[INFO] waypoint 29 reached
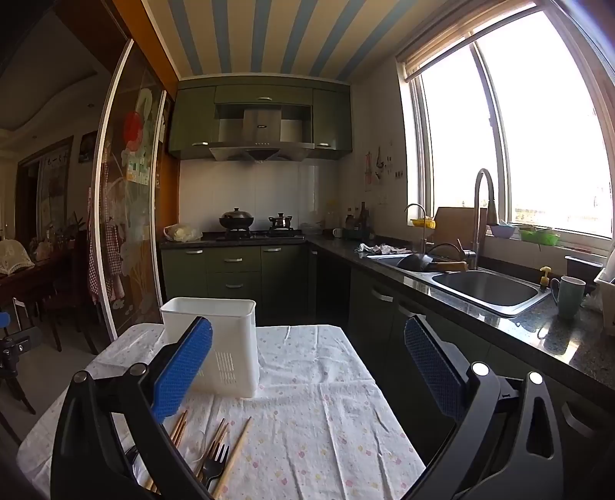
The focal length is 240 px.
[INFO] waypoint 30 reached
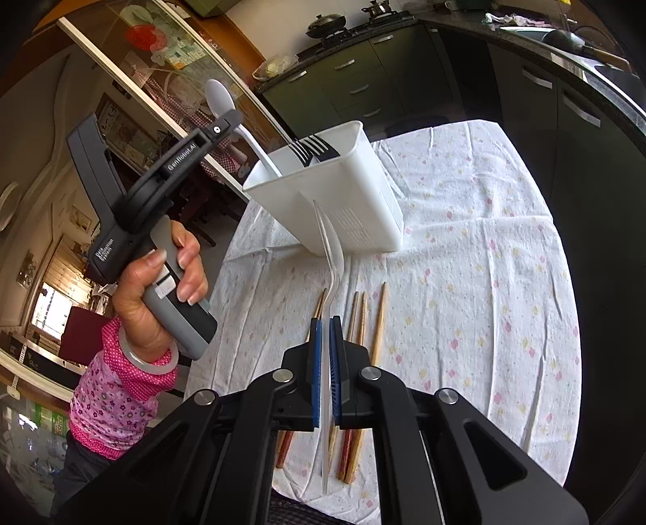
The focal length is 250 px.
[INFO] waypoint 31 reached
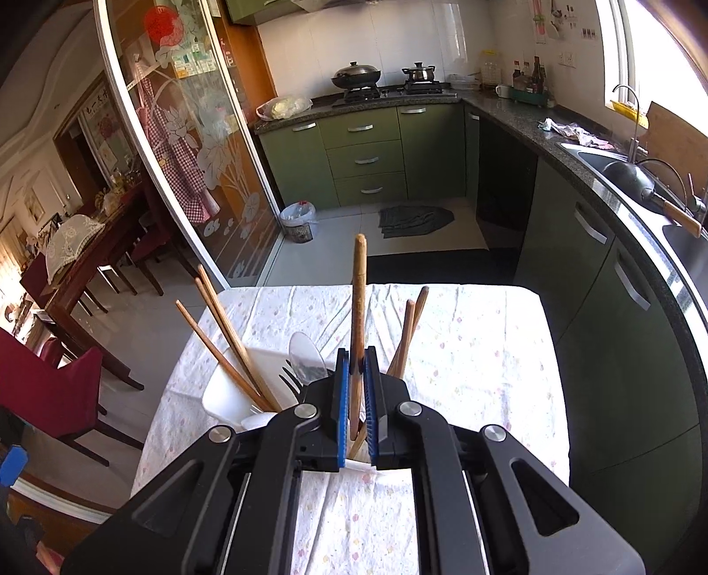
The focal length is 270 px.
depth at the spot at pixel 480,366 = 0.31 m
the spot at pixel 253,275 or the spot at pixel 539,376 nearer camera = the spot at pixel 539,376
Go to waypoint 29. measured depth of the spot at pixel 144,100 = 1.14 m
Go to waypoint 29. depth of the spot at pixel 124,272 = 1.17 m
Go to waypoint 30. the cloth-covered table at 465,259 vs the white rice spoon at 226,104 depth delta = 0.06 m
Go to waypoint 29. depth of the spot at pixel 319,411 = 0.30 m
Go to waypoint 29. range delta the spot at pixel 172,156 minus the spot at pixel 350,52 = 0.53 m
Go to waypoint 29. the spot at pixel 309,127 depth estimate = 2.04 m
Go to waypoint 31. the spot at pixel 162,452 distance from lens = 0.29 m
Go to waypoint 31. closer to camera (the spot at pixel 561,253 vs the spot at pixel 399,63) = the spot at pixel 561,253
